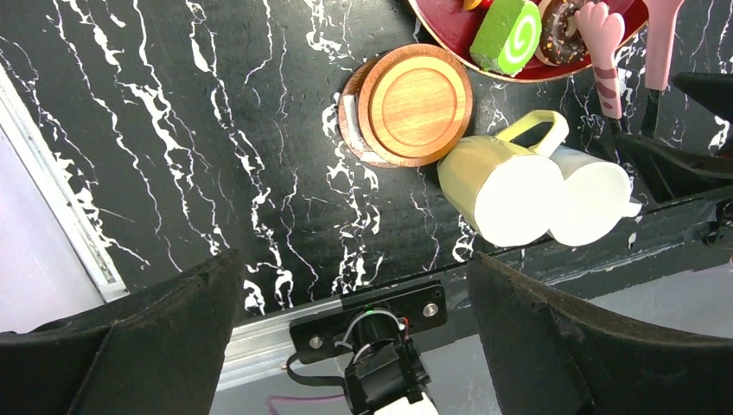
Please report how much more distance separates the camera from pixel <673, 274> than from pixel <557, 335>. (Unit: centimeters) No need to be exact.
47
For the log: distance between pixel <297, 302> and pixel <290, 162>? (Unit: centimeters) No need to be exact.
17
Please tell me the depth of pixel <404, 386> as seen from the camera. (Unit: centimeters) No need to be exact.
33
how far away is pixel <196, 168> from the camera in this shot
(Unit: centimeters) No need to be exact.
36
